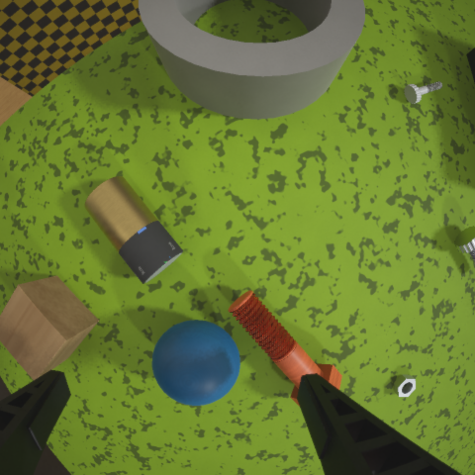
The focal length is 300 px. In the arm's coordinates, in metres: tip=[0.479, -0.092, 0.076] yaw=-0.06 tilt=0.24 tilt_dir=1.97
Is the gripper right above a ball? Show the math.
Ball: pixel (196, 362)
Where the gripper would land: (188, 368)
Offset right in the picture ~ 0.003 m
Offset up in the picture ~ 0.002 m
Picture right, in the arm's axes = (cos(yaw), sin(yaw)) = (cos(-0.06), sin(-0.06)) = (0.998, -0.060)
Picture up, in the arm's axes = (-sin(yaw), cos(yaw)) = (0.060, 0.998)
Move = offset right * picture right + offset up * picture up = 0.003 * (0.998, -0.060) + 0.002 * (0.060, 0.998) = (0.003, 0.002) m
Target = tip + move = (0.479, -0.092) + (0.003, 0.002) = (0.482, -0.090) m
Distance to move = sqrt(0.003**2 + 0.002**2) = 0.004 m
Lined up (within 0.02 m)? 0.004 < 0.02, so yes
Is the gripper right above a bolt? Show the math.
Bolt: pixel (279, 342)
Where the gripper would land: (188, 368)
Offset right in the picture ~ 0.041 m
Offset up in the picture ~ 0.003 m
Picture right, in the arm's axes = (cos(yaw), sin(yaw)) = (cos(-0.06), sin(-0.06)) = (0.998, -0.060)
Picture up, in the arm's axes = (-sin(yaw), cos(yaw)) = (0.060, 0.998)
Move = offset right * picture right + offset up * picture up = 0.041 * (0.998, -0.060) + 0.003 * (0.060, 0.998) = (0.041, 0.001) m
Target = tip + move = (0.479, -0.092) + (0.041, 0.001) = (0.520, -0.091) m
Distance to move = sqrt(0.041**2 + 0.001**2) = 0.041 m
Lined up (within 0.02 m)? 0.041 >= 0.02, so no
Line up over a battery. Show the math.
Battery: pixel (132, 228)
Where the gripper would land: (188, 368)
Offset right in the picture ~ -0.028 m
Offset up in the picture ~ 0.058 m
Picture right, in the arm's axes = (cos(yaw), sin(yaw)) = (cos(-0.06), sin(-0.06)) = (0.998, -0.060)
Picture up, in the arm's axes = (-sin(yaw), cos(yaw)) = (0.060, 0.998)
Move = offset right * picture right + offset up * picture up = -0.028 * (0.998, -0.060) + 0.058 * (0.060, 0.998) = (-0.024, 0.060) m
Target = tip + move = (0.479, -0.092) + (-0.024, 0.060) = (0.455, -0.032) m
Distance to move = sqrt((-0.024)**2 + 0.060**2) = 0.065 m
Already lined up (within 0.02 m)? 0.065 >= 0.02, so no
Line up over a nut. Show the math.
Nut: pixel (408, 386)
Where the gripper would land: (188, 368)
Offset right in the picture ~ 0.131 m
Offset up in the picture ~ -0.041 m
Picture right, in the arm's axes = (cos(yaw), sin(yaw)) = (cos(-0.06), sin(-0.06)) = (0.998, -0.060)
Picture up, in the arm's axes = (-sin(yaw), cos(yaw)) = (0.060, 0.998)
Move = offset right * picture right + offset up * picture up = 0.131 * (0.998, -0.060) + (-0.041) * (0.060, 0.998) = (0.128, -0.049) m
Target = tip + move = (0.479, -0.092) + (0.128, -0.049) = (0.607, -0.141) m
Distance to move = sqrt(0.128**2 + (-0.049)**2) = 0.137 m
Already lined up (within 0.02 m)? 0.137 >= 0.02, so no
